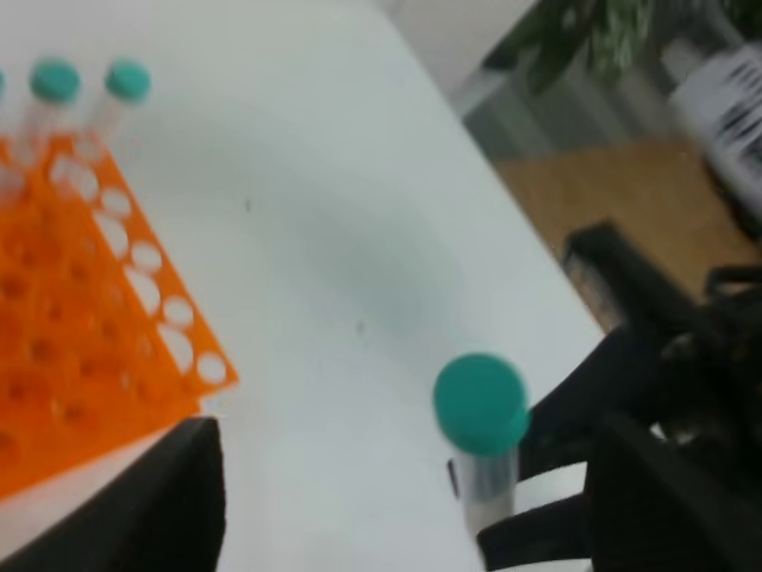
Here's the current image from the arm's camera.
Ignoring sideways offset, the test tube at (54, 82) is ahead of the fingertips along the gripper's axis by 229 mm.
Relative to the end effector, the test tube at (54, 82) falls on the left.
